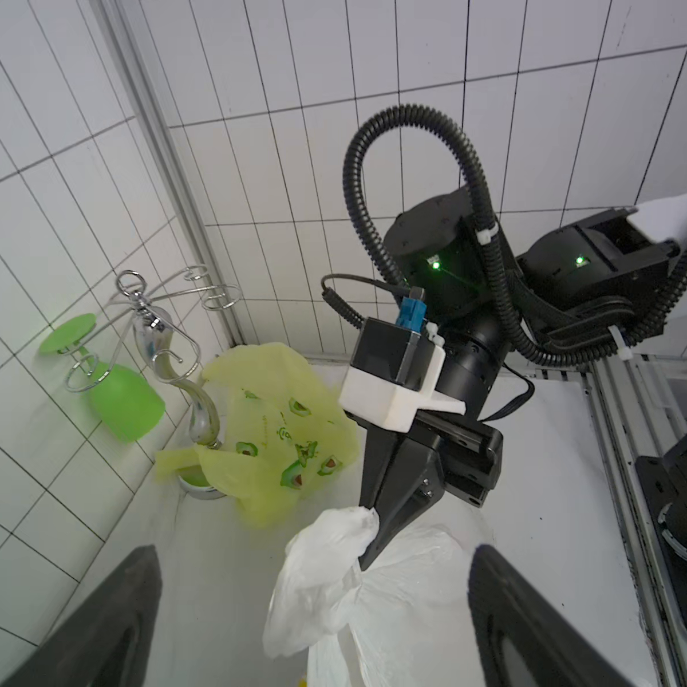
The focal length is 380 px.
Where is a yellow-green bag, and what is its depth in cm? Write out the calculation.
Location: (292, 437)
Edges: (234, 496), (308, 364)
Span in pixels = √((308 - 234)² + (496 - 364)²) = 151 px
True span ≈ 22.1 cm
Distance = focal length × true span / span in pixels = 380 × 22.1 / 151 = 55.6 cm
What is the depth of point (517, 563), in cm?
47.2
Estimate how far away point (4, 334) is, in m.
0.460
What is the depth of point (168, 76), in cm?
58.2
